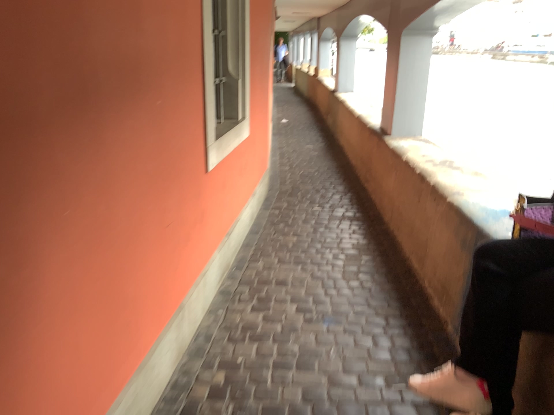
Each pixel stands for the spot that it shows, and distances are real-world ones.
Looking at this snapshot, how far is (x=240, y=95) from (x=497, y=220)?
1834 millimetres

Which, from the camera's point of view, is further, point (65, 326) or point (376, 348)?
point (376, 348)

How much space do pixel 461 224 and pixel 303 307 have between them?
3.09ft

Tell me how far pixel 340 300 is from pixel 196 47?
5.08ft

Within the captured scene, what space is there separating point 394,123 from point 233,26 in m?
1.71

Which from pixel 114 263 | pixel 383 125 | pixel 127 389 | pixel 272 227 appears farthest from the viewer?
pixel 383 125

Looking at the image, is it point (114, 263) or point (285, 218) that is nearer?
point (114, 263)

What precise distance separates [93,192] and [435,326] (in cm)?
183

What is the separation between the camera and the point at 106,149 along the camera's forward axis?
4.37 ft

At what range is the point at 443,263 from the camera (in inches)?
92.4

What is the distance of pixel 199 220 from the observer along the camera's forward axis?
92.3 inches

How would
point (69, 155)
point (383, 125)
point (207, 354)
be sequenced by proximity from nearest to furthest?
point (69, 155) < point (207, 354) < point (383, 125)

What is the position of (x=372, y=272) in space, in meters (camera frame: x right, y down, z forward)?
(0.64, 0.42, 2.98)

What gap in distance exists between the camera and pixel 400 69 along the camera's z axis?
12.5 ft

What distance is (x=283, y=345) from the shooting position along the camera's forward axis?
222cm

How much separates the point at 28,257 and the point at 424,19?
3.35 m

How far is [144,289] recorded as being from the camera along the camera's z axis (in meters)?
1.71

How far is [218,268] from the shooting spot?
2768 mm

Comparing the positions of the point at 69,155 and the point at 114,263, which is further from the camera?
the point at 114,263

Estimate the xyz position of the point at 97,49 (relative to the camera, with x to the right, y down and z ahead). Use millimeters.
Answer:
(-466, -421, 1232)

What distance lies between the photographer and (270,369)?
2.05 m

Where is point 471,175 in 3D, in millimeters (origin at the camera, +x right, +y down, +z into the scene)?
(1234, -202, 2865)

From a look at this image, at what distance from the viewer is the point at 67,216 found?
1156 millimetres
